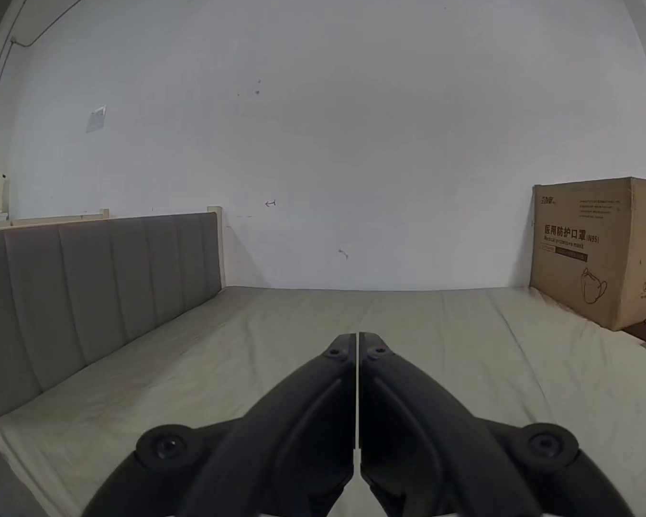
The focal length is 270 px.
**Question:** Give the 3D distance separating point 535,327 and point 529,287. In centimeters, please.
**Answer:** Looks like 50.4cm.

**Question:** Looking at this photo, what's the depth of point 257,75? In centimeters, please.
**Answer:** Roughly 111.9cm from the viewpoint.

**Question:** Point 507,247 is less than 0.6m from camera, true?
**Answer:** No

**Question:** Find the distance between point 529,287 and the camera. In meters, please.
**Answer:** 1.056m or so.

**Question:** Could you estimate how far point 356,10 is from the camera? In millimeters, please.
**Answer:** Its depth is about 973mm.

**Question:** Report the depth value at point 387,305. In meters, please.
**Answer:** Roughly 1.011m from the viewpoint.

